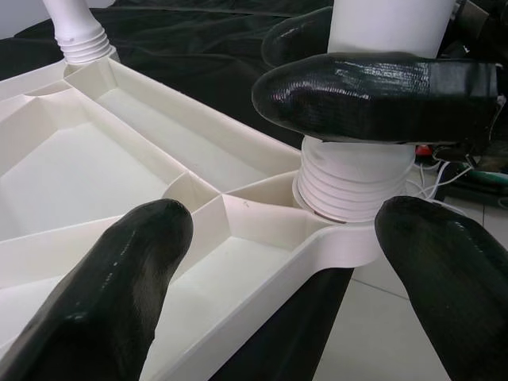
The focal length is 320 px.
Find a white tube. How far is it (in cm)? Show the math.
Pixel: (80, 36)
Edges: (55, 38), (94, 18)
Apparent size = sqrt((94 - 55)^2 + (38 - 18)^2) = 44 px
Physical size: about 4.6 cm
Distance from the camera = focal length * physical size / apparent size = 320 * 4.6 / 44 = 33.5 cm
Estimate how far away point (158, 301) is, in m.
0.077
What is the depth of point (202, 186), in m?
0.190
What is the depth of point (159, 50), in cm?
49.7
